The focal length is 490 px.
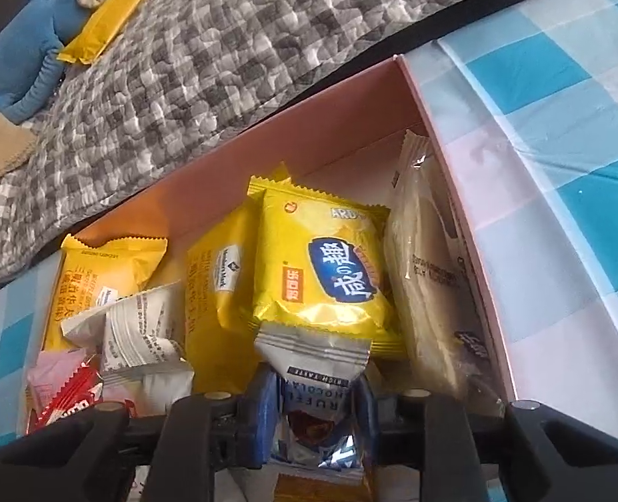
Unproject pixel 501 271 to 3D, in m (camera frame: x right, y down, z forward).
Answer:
(0.079, 0.008, 0.193)

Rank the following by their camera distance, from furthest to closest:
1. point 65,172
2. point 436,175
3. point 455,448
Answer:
point 65,172 > point 436,175 > point 455,448

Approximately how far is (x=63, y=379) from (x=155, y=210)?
0.123 metres

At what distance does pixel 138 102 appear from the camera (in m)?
0.371

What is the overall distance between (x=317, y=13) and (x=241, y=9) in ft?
0.220

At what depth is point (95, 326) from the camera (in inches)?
9.09

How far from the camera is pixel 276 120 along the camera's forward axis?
0.833 ft

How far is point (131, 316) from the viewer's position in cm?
22.3

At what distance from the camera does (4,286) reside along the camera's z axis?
1.477 feet

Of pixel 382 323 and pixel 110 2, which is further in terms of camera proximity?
pixel 110 2

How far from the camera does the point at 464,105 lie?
0.252 m

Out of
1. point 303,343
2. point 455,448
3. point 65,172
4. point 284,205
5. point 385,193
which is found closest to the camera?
point 455,448

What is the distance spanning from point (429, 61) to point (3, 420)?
0.413 metres

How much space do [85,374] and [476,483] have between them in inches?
7.62

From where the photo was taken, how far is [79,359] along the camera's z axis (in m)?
0.224

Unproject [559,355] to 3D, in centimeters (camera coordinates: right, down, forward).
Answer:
(9.1, 3.8, 16.2)

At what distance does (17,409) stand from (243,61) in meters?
0.315

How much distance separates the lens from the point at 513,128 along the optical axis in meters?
0.227

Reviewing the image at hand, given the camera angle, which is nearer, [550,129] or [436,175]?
[436,175]

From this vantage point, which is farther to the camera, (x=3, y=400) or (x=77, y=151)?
(x=77, y=151)

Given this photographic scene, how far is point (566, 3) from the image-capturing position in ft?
0.847

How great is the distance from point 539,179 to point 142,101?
301mm

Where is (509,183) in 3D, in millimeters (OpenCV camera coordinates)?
(91, -31, 213)
